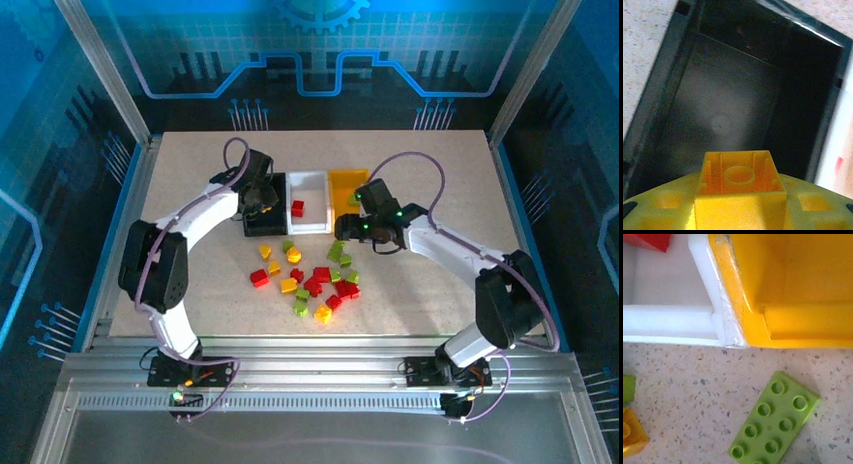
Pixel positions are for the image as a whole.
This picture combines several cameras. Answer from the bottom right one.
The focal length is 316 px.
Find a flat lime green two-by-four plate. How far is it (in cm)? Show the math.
Position in the image: (774, 425)
Endpoints: (751, 411), (794, 440)
Size in pixels = sqrt((794 - 751)^2 + (440 - 411)^2) = 52 px
Real size: about 3.2 cm
Depth = focal length * real size / size in pixels = 316 * 3.2 / 52 = 19.4 cm
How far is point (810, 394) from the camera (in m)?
0.186
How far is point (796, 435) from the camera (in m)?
0.189
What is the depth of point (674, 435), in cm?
22.7
